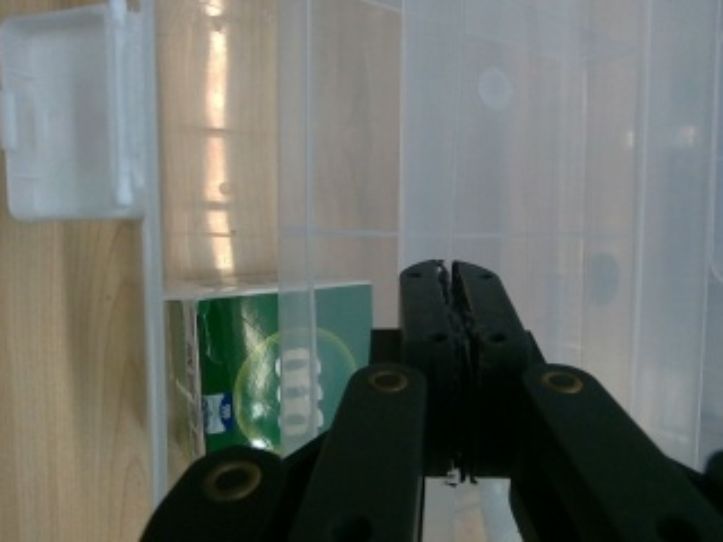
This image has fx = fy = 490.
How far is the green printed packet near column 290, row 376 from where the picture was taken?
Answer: 8.0 in
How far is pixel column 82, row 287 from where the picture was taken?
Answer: 9.3 in
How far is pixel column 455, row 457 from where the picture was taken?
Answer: 3.2 in
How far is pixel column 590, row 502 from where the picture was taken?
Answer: 2.0 in
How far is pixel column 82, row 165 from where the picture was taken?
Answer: 6.7 in
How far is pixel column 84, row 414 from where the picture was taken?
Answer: 9.4 in
